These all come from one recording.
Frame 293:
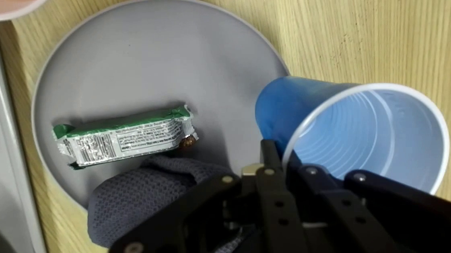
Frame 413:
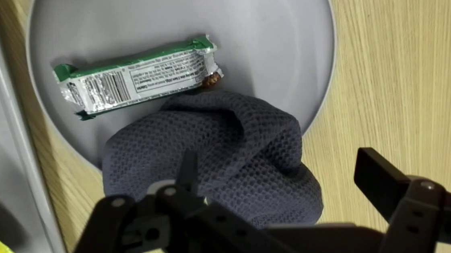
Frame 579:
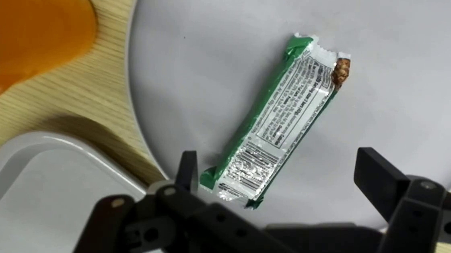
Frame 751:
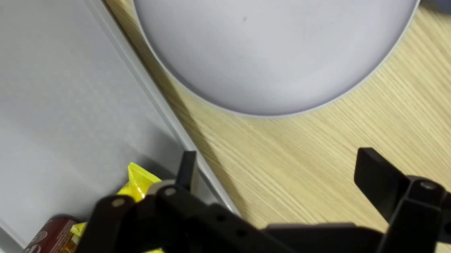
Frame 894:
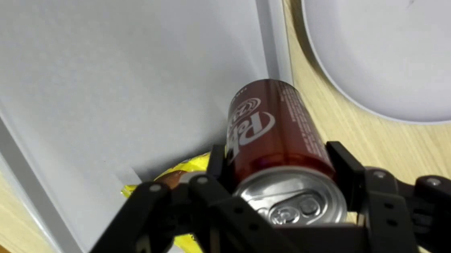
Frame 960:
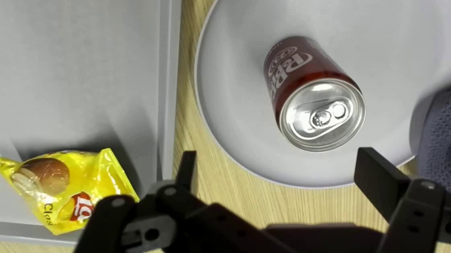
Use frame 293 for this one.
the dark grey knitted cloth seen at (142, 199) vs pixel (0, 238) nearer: The dark grey knitted cloth seen at (142, 199).
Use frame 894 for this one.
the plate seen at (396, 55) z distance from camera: 0.268 meters.
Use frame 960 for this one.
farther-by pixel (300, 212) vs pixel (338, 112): 0.200 meters.
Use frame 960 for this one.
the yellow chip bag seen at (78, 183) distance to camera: 0.308 meters.
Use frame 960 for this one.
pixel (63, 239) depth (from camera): 0.385 meters.
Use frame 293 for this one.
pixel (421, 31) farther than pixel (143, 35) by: 0.043 meters.
